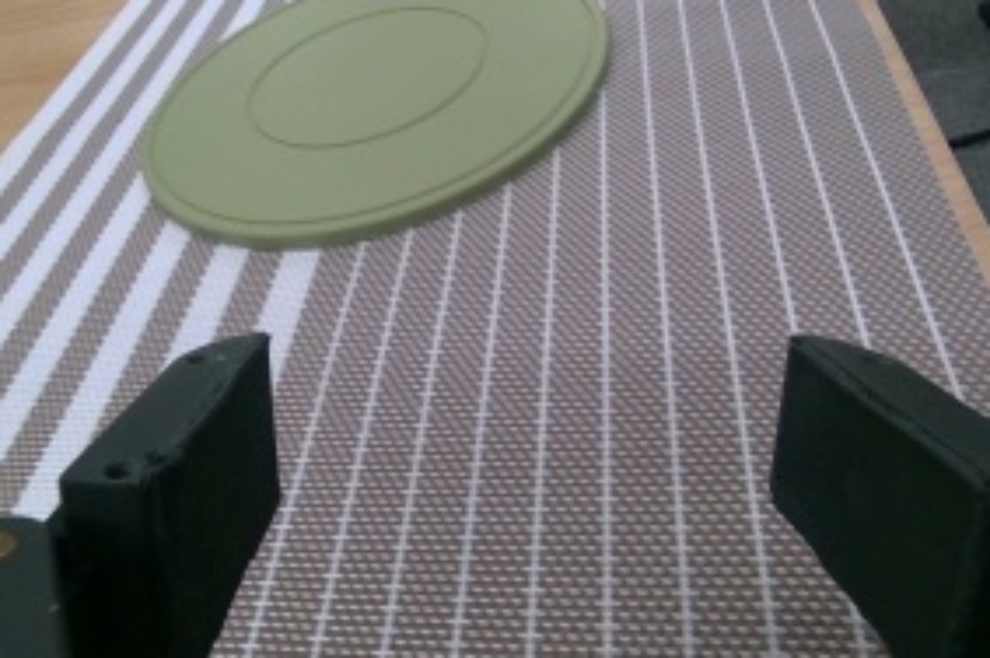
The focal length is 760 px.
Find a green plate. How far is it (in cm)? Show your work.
Pixel: (376, 103)
Endpoints: (150, 189), (602, 19)
Apparent span = sqrt((602 - 150)^2 + (189 - 19)^2) = 483 px
True span: about 15.4 cm
Distance = focal length * true span / apparent span = 760 * 15.4 / 483 = 24.2 cm
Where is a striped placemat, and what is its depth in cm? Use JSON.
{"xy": [533, 589], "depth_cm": 13.3}
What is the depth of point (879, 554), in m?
0.079
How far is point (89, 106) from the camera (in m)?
0.301
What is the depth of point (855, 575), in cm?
8.3
